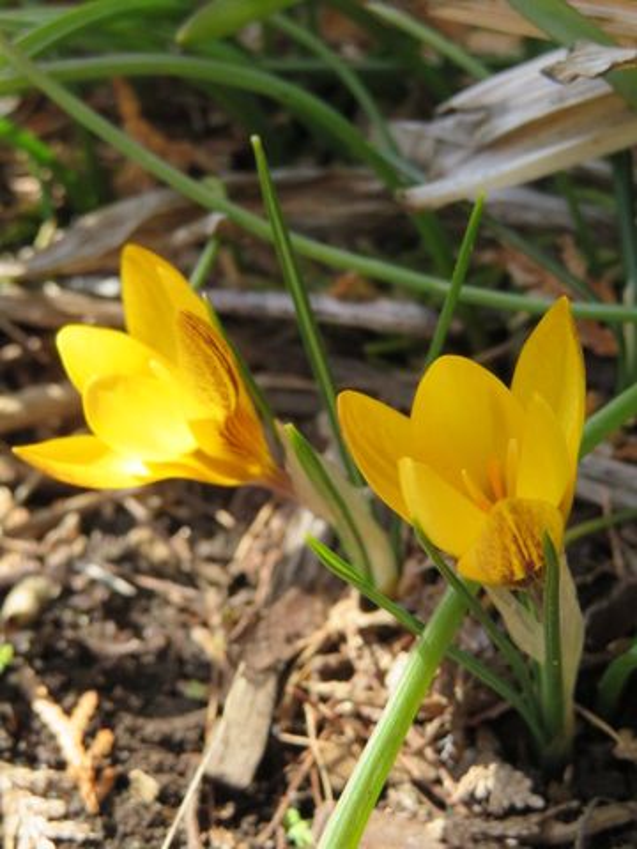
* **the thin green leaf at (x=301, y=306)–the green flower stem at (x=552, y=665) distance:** 7.5 centimetres
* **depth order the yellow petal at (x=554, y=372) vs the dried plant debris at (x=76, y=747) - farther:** The dried plant debris
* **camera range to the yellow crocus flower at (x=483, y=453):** 31.2 centimetres
